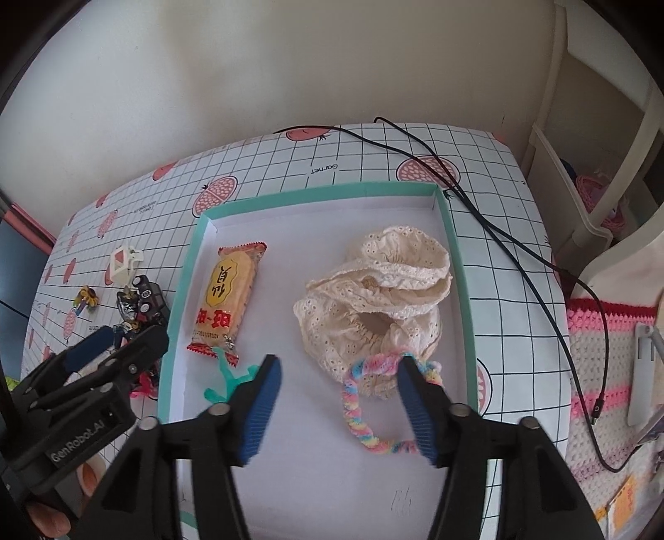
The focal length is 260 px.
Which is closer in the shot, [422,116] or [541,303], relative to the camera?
[541,303]

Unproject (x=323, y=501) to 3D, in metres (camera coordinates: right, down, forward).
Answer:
(-0.010, 0.149, 0.137)

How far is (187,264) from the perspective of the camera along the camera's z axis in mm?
208

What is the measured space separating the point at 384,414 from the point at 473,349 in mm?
73

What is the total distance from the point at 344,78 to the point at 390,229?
29.2cm

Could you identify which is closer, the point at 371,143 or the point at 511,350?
the point at 511,350

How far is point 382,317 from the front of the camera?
16.5 cm

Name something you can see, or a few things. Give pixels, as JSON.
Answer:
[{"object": "cream lace scrunchie", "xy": [373, 299]}]

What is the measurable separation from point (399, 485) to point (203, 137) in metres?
0.592

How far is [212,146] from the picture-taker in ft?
1.339

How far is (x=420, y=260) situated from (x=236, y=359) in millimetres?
152

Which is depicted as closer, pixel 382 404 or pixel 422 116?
pixel 382 404

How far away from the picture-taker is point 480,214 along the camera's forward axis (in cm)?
20.4

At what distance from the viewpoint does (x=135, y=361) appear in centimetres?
10.2

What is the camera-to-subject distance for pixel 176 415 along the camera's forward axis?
17.1cm

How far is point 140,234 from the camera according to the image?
0.969 ft

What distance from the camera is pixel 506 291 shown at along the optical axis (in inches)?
6.91

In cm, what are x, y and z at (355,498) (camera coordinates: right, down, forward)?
(1.3, 14.3, 13.5)
